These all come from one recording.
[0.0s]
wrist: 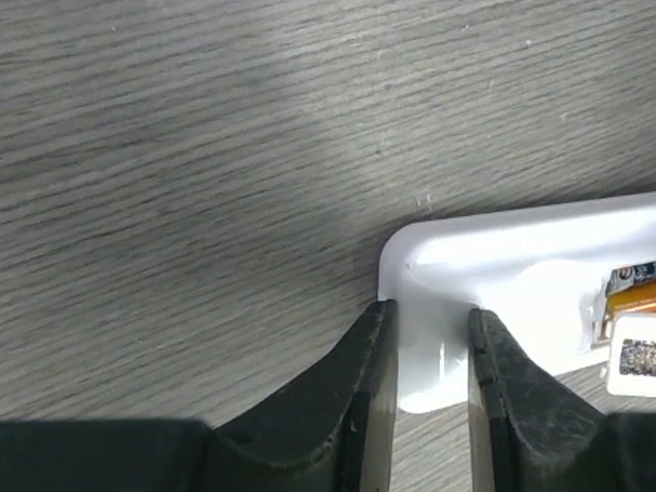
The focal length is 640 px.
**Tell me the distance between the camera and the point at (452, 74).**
14.4 cm

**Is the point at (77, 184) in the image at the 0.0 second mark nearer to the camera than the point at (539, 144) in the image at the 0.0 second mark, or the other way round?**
The point at (77, 184) in the image at the 0.0 second mark

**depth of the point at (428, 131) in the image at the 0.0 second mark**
14.8 cm

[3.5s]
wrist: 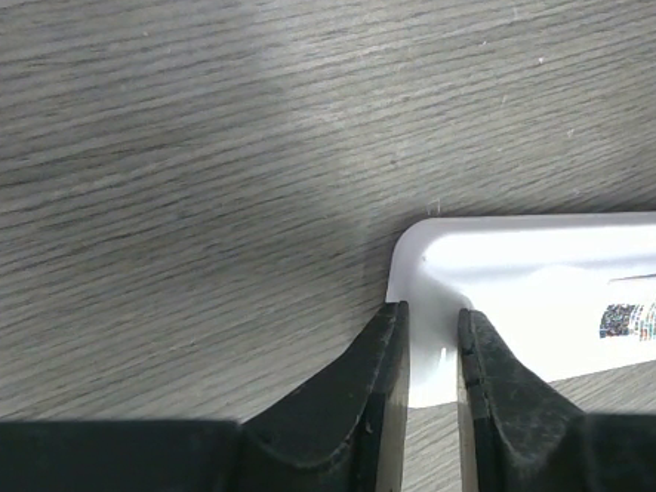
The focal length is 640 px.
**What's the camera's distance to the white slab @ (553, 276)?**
15.5 cm

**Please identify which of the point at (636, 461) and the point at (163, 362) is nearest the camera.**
The point at (636, 461)

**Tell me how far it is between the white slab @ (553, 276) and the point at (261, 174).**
7.6 cm

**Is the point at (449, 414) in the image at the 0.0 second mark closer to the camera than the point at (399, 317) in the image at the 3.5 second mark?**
No

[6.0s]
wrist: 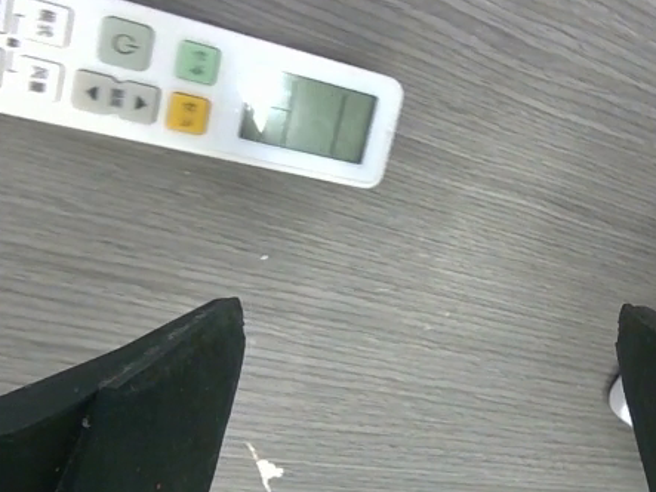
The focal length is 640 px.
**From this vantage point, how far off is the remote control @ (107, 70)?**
17.8 cm

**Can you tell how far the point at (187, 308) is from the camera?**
22.0 cm

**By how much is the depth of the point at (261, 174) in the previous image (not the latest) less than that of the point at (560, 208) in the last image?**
10.3 cm

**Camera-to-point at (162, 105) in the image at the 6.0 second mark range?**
18.2 cm

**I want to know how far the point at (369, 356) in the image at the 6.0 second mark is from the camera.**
24.0 cm

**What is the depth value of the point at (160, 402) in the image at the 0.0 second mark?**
15.0 cm

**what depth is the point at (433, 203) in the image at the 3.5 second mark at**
15.6 cm

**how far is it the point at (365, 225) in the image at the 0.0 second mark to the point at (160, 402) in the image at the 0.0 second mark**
6.0 cm

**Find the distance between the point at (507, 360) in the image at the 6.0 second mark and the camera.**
25.4 cm

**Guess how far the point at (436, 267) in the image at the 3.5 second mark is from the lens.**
14.5 cm

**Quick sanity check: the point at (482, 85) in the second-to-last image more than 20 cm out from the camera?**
No

